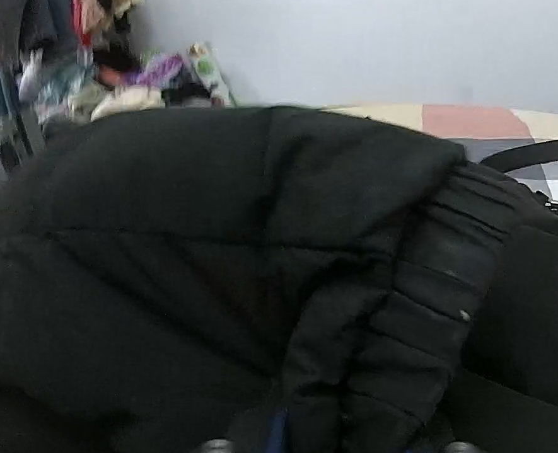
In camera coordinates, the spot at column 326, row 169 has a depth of 12.0 cm.
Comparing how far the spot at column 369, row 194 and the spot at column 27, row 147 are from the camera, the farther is the spot at column 27, row 147.
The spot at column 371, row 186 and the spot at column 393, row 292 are 3.2 cm apart.
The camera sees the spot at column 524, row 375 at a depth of 11.9 cm.
